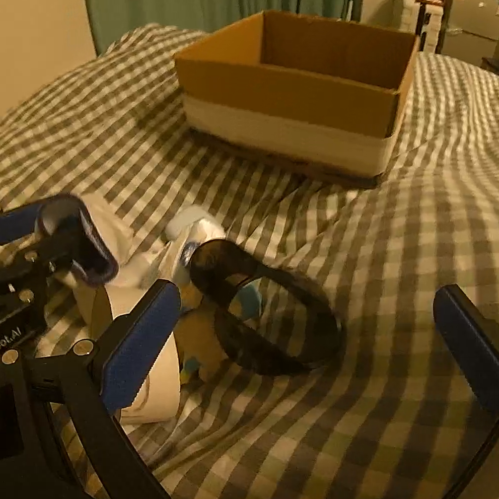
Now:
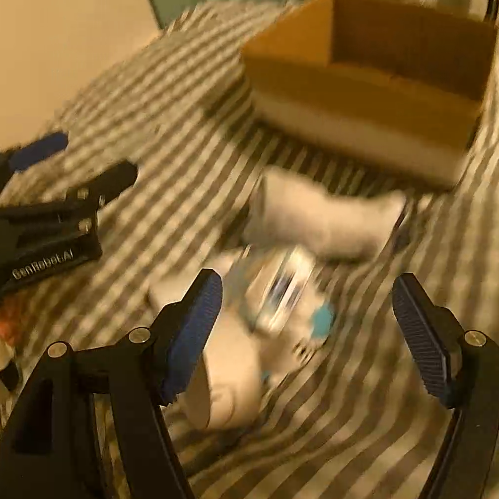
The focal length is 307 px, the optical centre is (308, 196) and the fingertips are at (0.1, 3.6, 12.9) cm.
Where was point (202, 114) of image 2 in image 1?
[135, 123]
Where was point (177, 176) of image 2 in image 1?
[105, 177]
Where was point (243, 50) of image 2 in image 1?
[176, 58]
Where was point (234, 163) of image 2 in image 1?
[162, 168]
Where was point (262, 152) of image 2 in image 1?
[190, 159]
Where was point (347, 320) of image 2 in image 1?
[280, 298]
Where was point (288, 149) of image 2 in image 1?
[216, 158]
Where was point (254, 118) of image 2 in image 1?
[185, 128]
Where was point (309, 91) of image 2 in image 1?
[237, 90]
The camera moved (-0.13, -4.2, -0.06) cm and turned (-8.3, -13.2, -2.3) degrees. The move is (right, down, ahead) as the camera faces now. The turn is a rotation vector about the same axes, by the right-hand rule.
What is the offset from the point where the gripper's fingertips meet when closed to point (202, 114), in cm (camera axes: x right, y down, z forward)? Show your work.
Match in image 1: (135, 123)
Lens distortion: too large to triangulate
Estimated depth ≈ 32.0 cm
Right of the camera ≈ -11.8 cm
Down from the camera ≈ -9.1 cm
From the fingertips = (right, down, depth) - fingertips = (-11.8, -9.1, 32.0) - (0.1, 3.6, 12.9) = (-11.9, -12.7, 19.1) cm
Between the fingers? no
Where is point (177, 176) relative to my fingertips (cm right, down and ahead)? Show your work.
Match in image 1: (105, 177)
Lens distortion: large, but it has little effect on this depth
With the camera's turn undone = (105, 177) rotated by (8.3, 13.2, 2.3) degrees = (193, 130)
Shift in y = 130 - 176 = -46 px
Pixels from centre = 130 - 196 = -66 px
Depth = (focal length × move down - pixels from centre × move ahead) / shift = (307 × (-4.2) - (-66) × (-0.06)) / (-46) = (-1289.4 - 3.96) / (-46) = -1293.36 / (-46) = 28.1 cm
Right of the camera ≈ -12.8 cm
Down from the camera ≈ -1.9 cm
From the fingertips = (right, down, depth) - fingertips = (-12.8, -1.9, 28.1) - (0.1, 3.6, 12.9) = (-12.9, -5.5, 15.2) cm
Between the fingers? no
